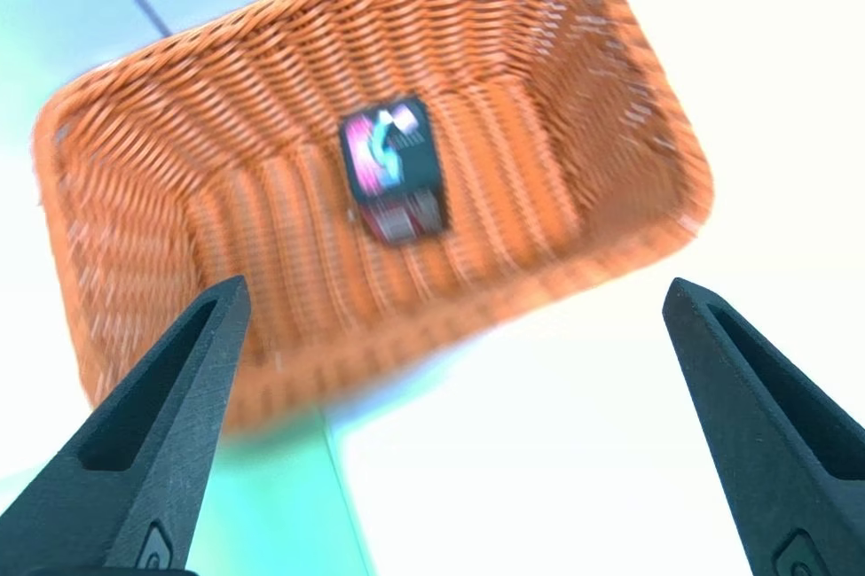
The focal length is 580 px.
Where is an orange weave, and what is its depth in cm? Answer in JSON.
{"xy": [189, 153], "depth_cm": 35.6}
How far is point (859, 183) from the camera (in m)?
0.324
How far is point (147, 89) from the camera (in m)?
0.313
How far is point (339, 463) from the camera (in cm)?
33.1
